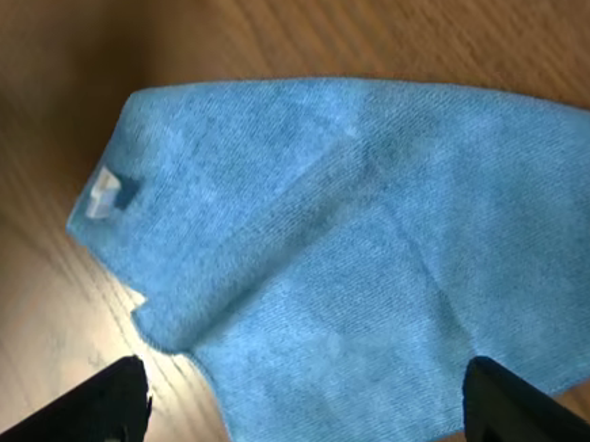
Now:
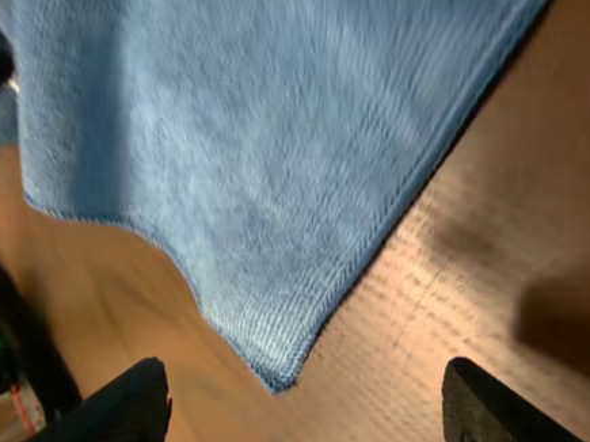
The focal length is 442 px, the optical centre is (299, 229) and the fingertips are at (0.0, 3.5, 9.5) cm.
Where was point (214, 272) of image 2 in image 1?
[264, 420]
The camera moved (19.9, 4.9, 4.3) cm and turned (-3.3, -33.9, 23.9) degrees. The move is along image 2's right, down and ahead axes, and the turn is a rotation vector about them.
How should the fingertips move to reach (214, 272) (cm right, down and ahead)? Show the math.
Same point in image 1: (264, 420)
Lens distortion: small
Corrected for the turn = (264, 420) rotated by (3.3, 33.9, -23.9) degrees = (634, 361)
Shift in x = 634 - 214 = 420 px
Pixels from centre = 634 - 299 = 335 px
Depth = (focal length · move right - pixels from centre · move ahead) / shift = (442 · 19.9 - 335 · 4.3) / 420 = (8795.8 - 1440.5) / 420 = 7355.3 / 420 = 17.5 cm
Right of the camera = (x - centre x) · depth / focal length = (214 - 299) · 17.5 / 442 = -3.4 cm
Down from the camera = (y - centre y) · depth / focal length = (272 - 229) · 17.5 / 442 = 1.7 cm
From the fingertips = (right, down, depth) - fingertips = (-3.4, 1.7, 17.5) - (0.0, 3.5, 9.5) = (-3.4, -1.8, 8.0) cm
Between the fingers? no
